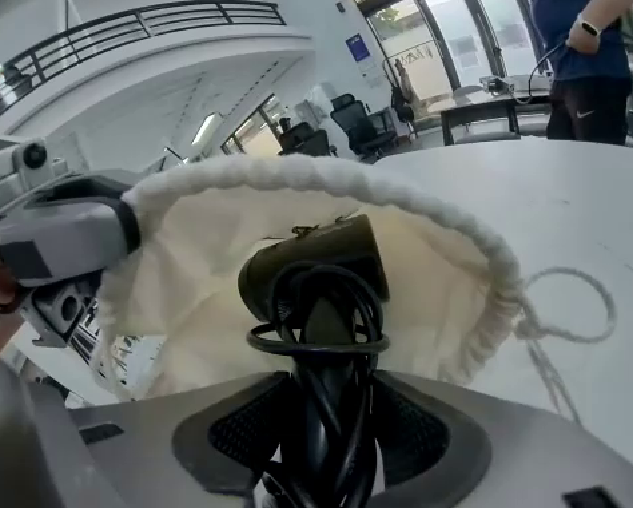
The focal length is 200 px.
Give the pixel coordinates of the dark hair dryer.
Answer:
(333, 246)

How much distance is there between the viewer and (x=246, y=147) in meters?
5.57

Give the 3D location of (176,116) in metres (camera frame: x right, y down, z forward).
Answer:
(-2.567, -2.533, 2.961)

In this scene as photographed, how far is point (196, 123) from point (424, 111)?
468.1 centimetres

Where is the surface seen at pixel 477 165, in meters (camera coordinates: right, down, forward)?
(0.262, -0.153, 0.264)

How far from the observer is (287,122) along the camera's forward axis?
4056 millimetres

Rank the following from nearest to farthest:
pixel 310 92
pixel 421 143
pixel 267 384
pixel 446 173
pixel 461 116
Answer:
pixel 267 384 → pixel 446 173 → pixel 461 116 → pixel 421 143 → pixel 310 92

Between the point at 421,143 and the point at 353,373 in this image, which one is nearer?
the point at 353,373

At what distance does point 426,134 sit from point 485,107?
10.166 ft

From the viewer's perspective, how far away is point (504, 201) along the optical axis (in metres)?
0.18

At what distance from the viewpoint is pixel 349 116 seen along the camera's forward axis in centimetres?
252.7

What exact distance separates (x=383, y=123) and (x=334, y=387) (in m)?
3.33

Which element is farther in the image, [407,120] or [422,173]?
[407,120]

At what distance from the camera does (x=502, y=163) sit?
0.758 ft

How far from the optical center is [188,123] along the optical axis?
3538mm

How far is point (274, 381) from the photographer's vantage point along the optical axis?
7.9 centimetres

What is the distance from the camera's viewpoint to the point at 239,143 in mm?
5534

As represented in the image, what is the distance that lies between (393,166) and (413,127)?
4016mm
